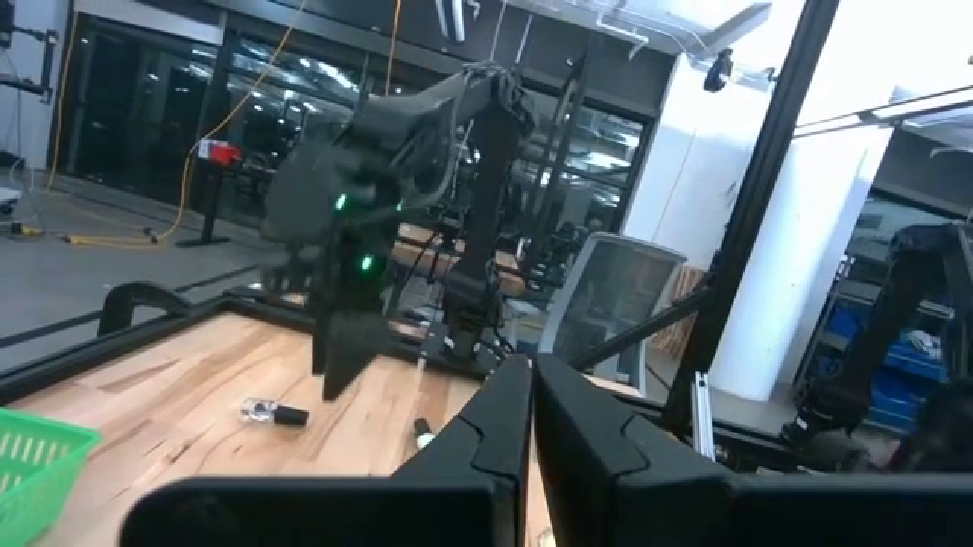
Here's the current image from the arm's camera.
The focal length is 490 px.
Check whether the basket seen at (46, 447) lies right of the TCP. no
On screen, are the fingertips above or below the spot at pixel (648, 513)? above
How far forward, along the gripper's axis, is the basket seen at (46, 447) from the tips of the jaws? 16.9 centimetres
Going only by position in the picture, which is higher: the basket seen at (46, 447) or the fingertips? the fingertips
